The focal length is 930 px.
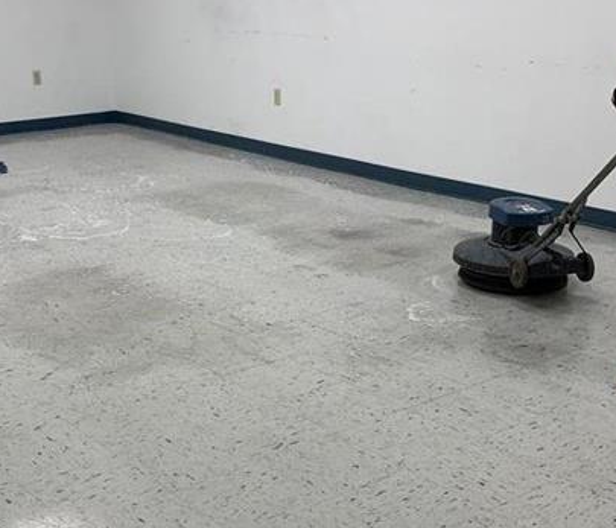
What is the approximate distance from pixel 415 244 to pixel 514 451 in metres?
1.71

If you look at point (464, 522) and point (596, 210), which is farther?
point (596, 210)

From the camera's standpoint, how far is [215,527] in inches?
76.5

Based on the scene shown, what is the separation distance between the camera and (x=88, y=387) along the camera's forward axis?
8.42ft

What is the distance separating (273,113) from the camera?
5611mm

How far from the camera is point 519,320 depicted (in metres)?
3.05

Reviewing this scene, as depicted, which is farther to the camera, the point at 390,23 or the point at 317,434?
the point at 390,23

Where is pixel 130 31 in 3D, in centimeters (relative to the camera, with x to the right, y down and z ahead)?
(-131, -172, 671)

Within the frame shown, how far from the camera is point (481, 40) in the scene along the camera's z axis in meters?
4.37

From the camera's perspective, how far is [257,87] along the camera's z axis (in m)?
5.68

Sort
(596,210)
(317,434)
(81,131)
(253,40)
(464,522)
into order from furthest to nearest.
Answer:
(81,131)
(253,40)
(596,210)
(317,434)
(464,522)

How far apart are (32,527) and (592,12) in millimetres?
3110

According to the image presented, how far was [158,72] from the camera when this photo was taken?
6.51m

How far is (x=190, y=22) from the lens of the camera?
6.09 metres

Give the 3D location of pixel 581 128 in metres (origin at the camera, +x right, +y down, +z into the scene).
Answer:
(1.18, -0.59, 4.06)

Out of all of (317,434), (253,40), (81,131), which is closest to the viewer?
(317,434)

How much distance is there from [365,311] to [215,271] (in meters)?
0.70

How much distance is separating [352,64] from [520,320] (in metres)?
2.38

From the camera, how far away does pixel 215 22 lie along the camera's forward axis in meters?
5.88

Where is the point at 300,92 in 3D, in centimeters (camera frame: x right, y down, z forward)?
(-5, -101, 539)

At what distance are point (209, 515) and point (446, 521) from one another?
50 centimetres

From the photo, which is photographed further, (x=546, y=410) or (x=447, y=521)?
(x=546, y=410)

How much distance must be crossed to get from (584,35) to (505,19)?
1.36 ft
